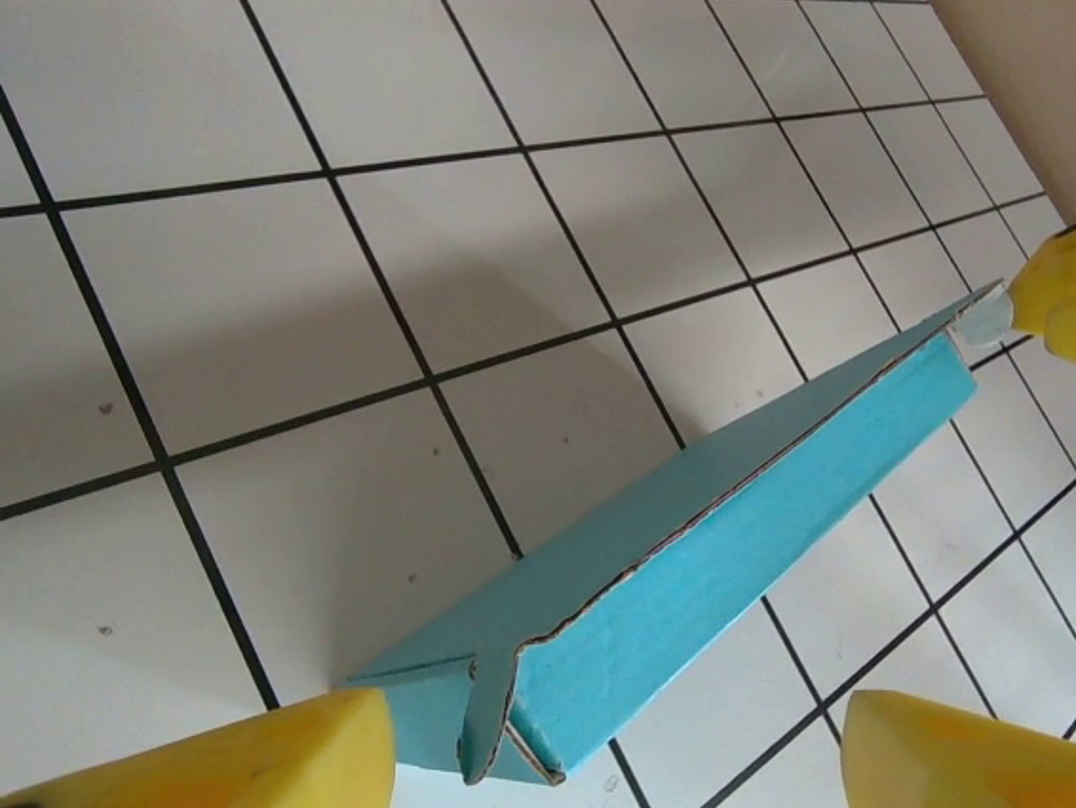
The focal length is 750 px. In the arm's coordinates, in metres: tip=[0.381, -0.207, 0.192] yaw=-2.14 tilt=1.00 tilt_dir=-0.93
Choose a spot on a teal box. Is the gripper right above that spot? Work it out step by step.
Teal box: pixel (552, 708)
Where the gripper would land: (508, 743)
Offset right in the picture ≈ 0.016 m
Offset up in the picture ≈ 0.009 m
Picture right, in the arm's axes = (cos(yaw), sin(yaw)) = (cos(-2.14), sin(-2.14)) = (-0.539, -0.842)
Picture up, in the arm's axes = (-sin(yaw), cos(yaw)) = (0.842, -0.539)
Move = offset right × picture right + offset up × picture up = 0.016 × (-0.539, -0.842) + 0.009 × (0.842, -0.539) = (-0.001, -0.018) m
Target = tip + move = (0.381, -0.207) + (-0.001, -0.018) = (0.380, -0.225) m
Length of the move = √((-0.001)² + (-0.018)²) = 0.018 m
Lined up (within 0.02 m)? 0.018 < 0.02, so yes
